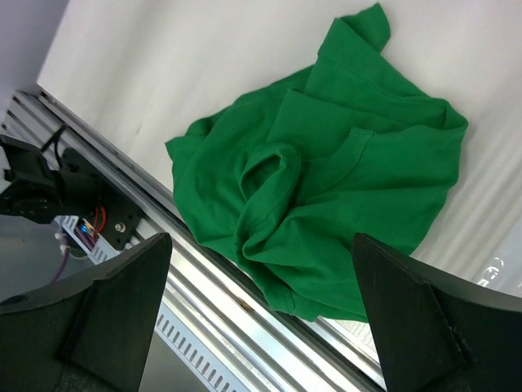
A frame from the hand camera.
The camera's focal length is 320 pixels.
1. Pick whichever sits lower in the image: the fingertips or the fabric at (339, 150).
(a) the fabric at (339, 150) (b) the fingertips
b
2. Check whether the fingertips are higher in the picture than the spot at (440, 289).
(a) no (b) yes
b
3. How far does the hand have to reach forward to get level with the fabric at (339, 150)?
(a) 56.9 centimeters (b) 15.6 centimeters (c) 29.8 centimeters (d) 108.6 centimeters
b
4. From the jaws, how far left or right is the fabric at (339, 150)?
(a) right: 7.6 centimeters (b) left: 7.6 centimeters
a
